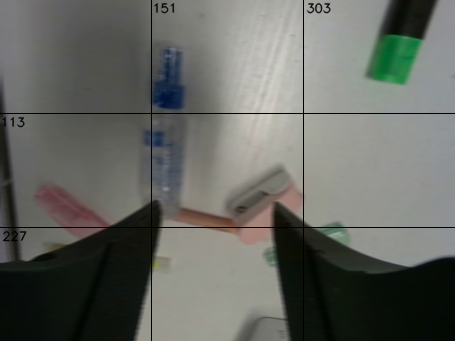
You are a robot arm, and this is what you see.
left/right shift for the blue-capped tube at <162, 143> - left 43 mm
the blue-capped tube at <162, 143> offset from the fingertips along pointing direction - 68 mm
